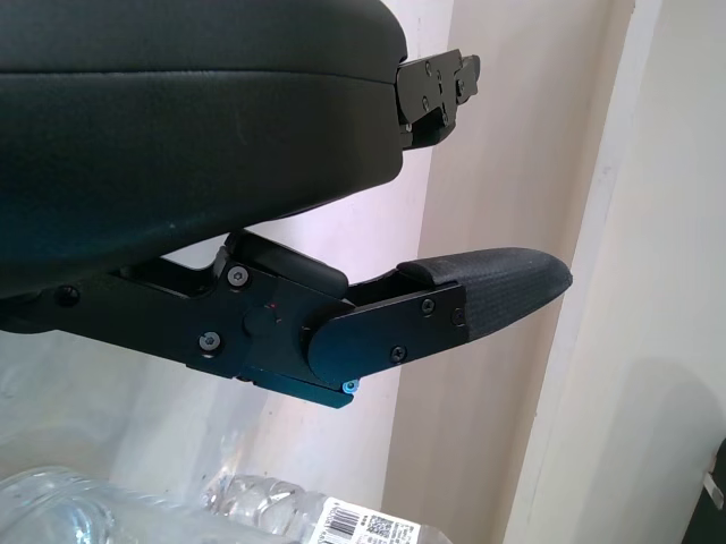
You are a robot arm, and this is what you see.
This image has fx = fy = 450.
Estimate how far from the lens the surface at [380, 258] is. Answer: 38.6cm.
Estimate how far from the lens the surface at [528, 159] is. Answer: 47.6cm.
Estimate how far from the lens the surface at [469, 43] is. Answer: 46.7cm.
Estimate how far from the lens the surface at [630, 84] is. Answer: 36.9cm.
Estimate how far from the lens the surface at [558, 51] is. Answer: 44.6cm.
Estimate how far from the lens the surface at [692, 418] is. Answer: 47.8cm.
